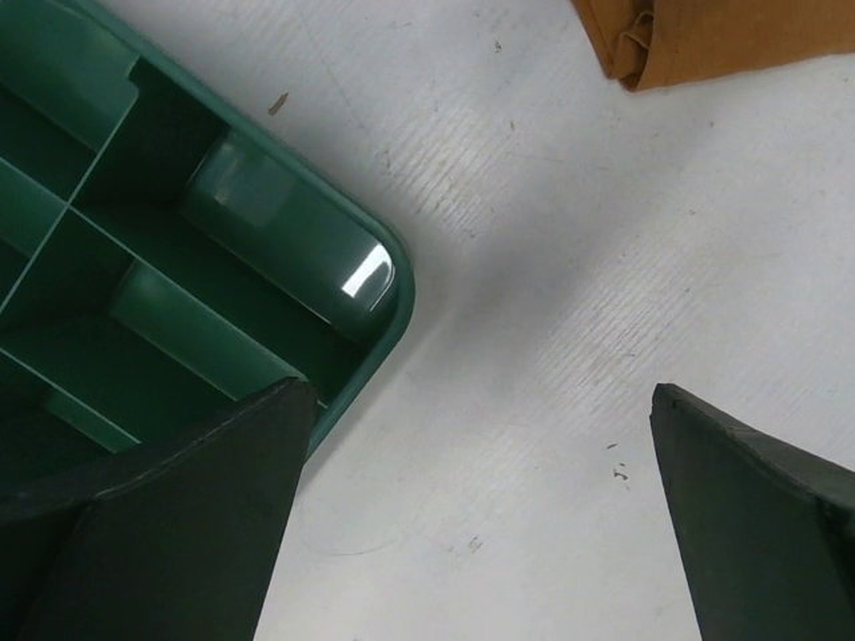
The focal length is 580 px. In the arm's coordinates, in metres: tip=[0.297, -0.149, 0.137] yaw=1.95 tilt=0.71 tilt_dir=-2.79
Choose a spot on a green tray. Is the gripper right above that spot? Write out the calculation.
Green tray: at (166, 274)
Spot straight below the gripper: (486, 315)
Error right in the picture ≈ -0.113 m
Error up in the picture ≈ 0.025 m
Picture right, in the arm's axes = (cos(yaw), sin(yaw)) = (cos(1.95), sin(1.95)) = (-0.370, 0.929)
Picture up, in the arm's axes = (-sin(yaw), cos(yaw)) = (-0.929, -0.370)
Move = error right · picture right + error up · picture up = -0.113 · (-0.370, 0.929) + 0.025 · (-0.929, -0.370) = (0.019, -0.114) m
New position = tip + move = (0.297, -0.149) + (0.019, -0.114) = (0.316, -0.263) m
Distance to move = √(0.019² + (-0.114)²) = 0.116 m
Lined up (within 0.02 m)? 0.116 ≥ 0.02, so no
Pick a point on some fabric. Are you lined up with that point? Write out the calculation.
Fabric: at (665, 40)
Spot straight below the gripper: (486, 315)
Error right in the picture ≈ 0.073 m
Error up in the picture ≈ 0.117 m
Picture right, in the arm's axes = (cos(yaw), sin(yaw)) = (cos(1.95), sin(1.95)) = (-0.370, 0.929)
Picture up, in the arm's axes = (-sin(yaw), cos(yaw)) = (-0.929, -0.370)
Move = error right · picture right + error up · picture up = 0.073 · (-0.370, 0.929) + 0.117 · (-0.929, -0.370) = (-0.136, 0.025) m
New position = tip + move = (0.297, -0.149) + (-0.136, 0.025) = (0.161, -0.124) m
Distance to move = √((-0.136)² + 0.025²) = 0.138 m
Lined up (within 0.02 m)? 0.138 ≥ 0.02, so no
